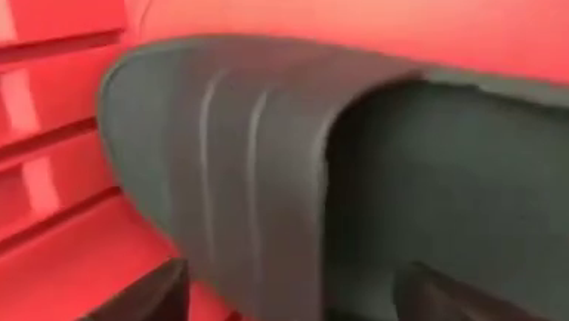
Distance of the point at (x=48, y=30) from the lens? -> 16.1 centimetres.
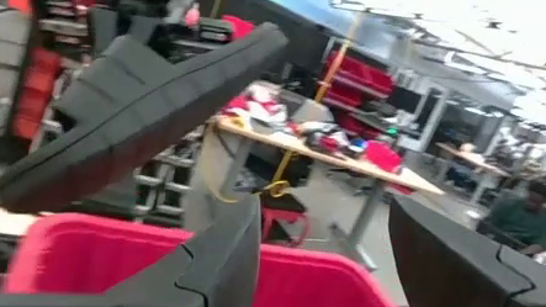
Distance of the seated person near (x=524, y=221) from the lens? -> 273.9 centimetres.
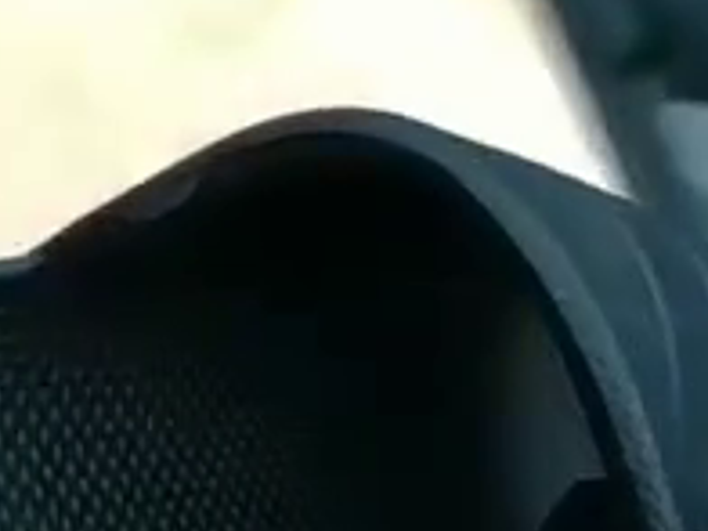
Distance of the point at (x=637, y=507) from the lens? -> 8.2 centimetres.
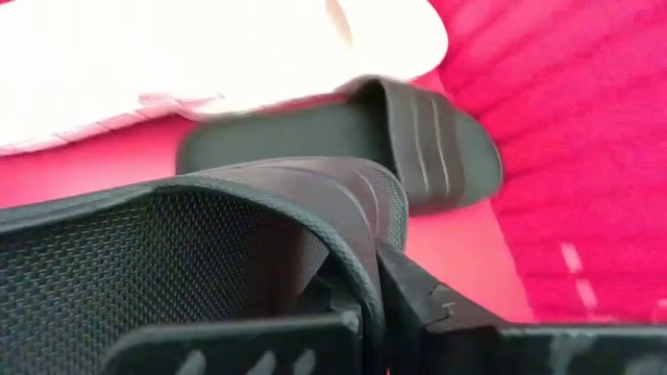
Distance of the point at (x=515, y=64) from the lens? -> 26.8 centimetres.
